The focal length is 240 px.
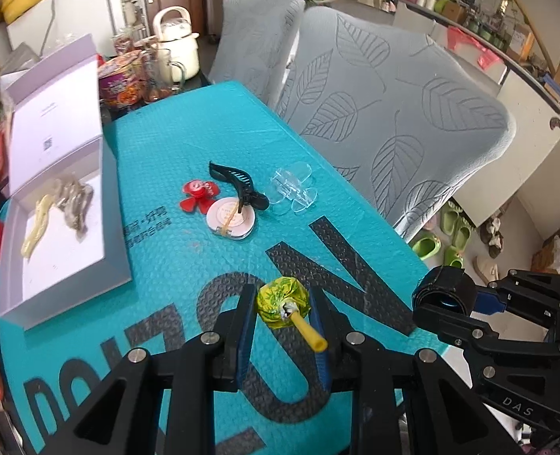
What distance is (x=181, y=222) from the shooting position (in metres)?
0.28

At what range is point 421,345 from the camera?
20.4cm

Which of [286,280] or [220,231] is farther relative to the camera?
[220,231]

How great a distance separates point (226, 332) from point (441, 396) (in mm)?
76

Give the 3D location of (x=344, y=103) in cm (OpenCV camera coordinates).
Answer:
(11.7, -22.7, 39.3)

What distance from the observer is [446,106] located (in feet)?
0.88

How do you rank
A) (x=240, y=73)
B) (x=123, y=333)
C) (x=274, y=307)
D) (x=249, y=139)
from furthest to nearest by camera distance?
(x=240, y=73), (x=249, y=139), (x=123, y=333), (x=274, y=307)

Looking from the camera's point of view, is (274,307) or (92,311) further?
(92,311)

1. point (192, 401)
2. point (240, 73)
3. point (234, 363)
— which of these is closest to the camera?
point (192, 401)

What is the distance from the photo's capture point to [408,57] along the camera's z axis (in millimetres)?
295

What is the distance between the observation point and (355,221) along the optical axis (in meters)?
0.29

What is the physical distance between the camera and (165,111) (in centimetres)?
37.5

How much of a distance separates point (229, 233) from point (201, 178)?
102 millimetres

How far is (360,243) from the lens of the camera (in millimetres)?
272

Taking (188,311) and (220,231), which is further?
(220,231)

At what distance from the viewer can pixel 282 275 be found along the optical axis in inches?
9.89

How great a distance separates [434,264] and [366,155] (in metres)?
1.00

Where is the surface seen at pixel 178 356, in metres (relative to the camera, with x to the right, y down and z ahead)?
(-0.033, 0.042, 0.066)

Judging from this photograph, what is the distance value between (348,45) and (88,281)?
532 mm

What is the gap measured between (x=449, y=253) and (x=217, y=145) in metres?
1.27

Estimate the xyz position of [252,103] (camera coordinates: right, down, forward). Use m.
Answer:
(-0.049, -0.222, 0.393)

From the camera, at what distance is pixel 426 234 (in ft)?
3.69

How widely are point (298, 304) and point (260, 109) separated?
1.212 ft
